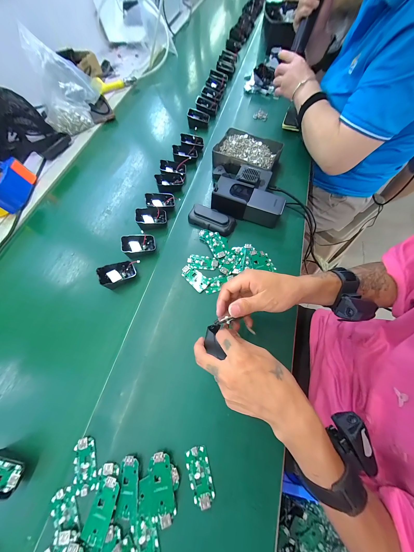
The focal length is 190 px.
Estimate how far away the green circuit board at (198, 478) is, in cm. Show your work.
Edges: (193, 446), (207, 510)
Actual span ≈ 9.1 cm
Span in pixels = √((207 − 193)² + (510 − 446)²) = 66 px
Depth = focal length × actual span ÷ span in pixels = 190 × 9.1 ÷ 66 = 26.2 cm
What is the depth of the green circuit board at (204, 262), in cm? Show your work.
Edges: (187, 260), (218, 264)
Actual span ≈ 6.8 cm
Span in pixels = √((218 − 187)² + (264 − 260)²) = 31 px
Depth = focal length × actual span ÷ span in pixels = 190 × 6.8 ÷ 31 = 41.7 cm
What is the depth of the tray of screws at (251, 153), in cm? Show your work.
Edges: (212, 151), (281, 150)
Actual span ≈ 19.0 cm
Span in pixels = √((281 − 212)² + (151 − 150)²) = 69 px
Depth = focal length × actual span ÷ span in pixels = 190 × 19.0 ÷ 69 = 52.3 cm
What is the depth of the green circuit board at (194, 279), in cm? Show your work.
Edges: (184, 267), (205, 289)
Actual span ≈ 6.4 cm
Span in pixels = √((205 − 184)² + (289 − 267)²) = 30 px
Depth = focal length × actual span ÷ span in pixels = 190 × 6.4 ÷ 30 = 40.5 cm
